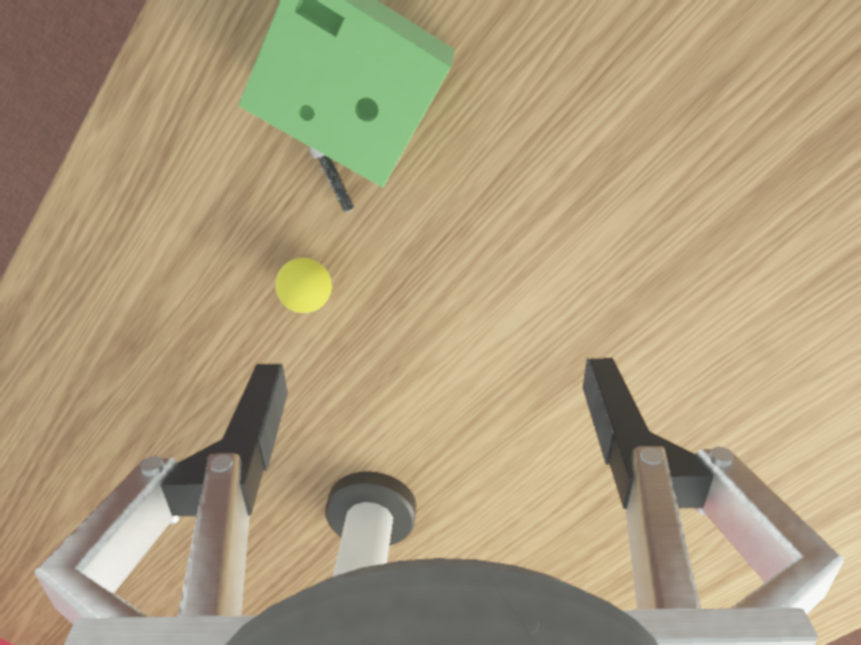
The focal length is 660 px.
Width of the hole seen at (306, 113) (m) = 0.010
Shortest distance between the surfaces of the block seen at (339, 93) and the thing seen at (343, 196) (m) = 0.009
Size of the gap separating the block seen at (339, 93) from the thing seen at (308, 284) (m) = 0.096
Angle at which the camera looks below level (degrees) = 58
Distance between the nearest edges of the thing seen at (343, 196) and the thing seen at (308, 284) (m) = 0.045
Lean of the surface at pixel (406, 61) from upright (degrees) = 90
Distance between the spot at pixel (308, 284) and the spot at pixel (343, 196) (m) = 0.070
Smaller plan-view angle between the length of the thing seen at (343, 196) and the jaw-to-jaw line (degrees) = 69
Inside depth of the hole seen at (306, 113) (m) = 0.005
